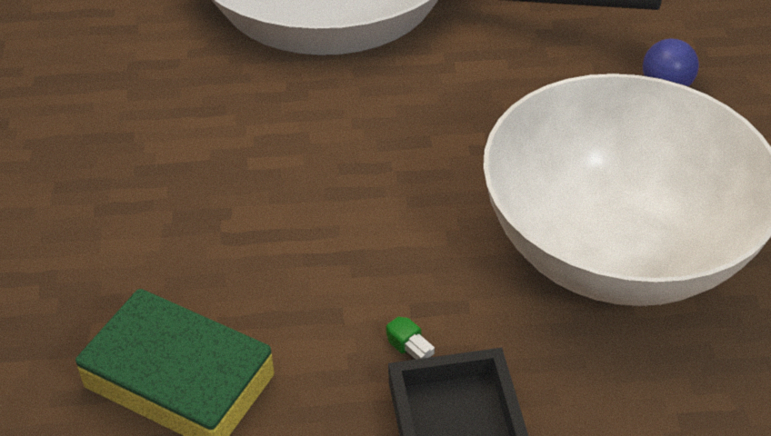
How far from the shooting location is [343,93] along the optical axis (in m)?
0.898

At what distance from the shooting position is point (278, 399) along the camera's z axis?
0.696 metres

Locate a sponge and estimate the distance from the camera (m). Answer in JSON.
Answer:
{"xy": [175, 366], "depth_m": 0.678}

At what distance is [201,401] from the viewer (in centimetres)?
66.1

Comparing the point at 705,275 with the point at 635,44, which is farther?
the point at 635,44

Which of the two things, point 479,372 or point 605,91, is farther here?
point 605,91

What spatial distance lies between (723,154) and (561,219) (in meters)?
0.119

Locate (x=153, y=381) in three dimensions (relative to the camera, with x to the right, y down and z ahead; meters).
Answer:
(-0.138, 0.097, 0.671)

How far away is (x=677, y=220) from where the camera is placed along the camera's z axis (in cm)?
79.1

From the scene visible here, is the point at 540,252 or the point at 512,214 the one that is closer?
the point at 540,252

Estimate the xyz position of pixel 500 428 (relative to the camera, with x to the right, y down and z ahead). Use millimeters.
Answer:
(69, 127, 677)

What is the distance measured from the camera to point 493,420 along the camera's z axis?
681 mm

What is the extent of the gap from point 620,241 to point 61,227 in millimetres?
393

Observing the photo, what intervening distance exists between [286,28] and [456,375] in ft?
1.100

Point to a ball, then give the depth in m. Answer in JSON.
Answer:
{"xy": [671, 62], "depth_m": 0.865}

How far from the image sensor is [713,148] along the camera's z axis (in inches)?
30.89

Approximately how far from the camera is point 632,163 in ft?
2.668

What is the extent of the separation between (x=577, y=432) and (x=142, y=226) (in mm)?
335

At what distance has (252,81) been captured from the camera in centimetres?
90.8
